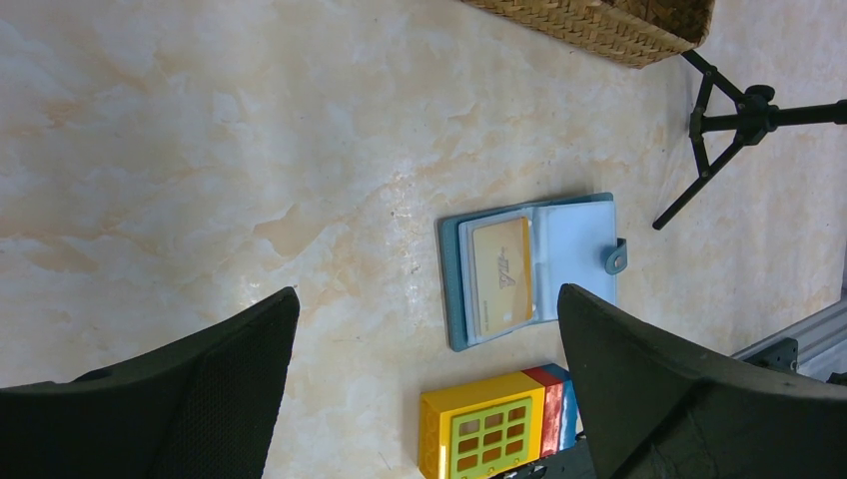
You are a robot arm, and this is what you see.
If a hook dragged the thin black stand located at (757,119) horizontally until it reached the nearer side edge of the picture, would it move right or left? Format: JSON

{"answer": "right"}

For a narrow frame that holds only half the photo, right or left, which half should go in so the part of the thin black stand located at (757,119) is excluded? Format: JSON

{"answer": "left"}

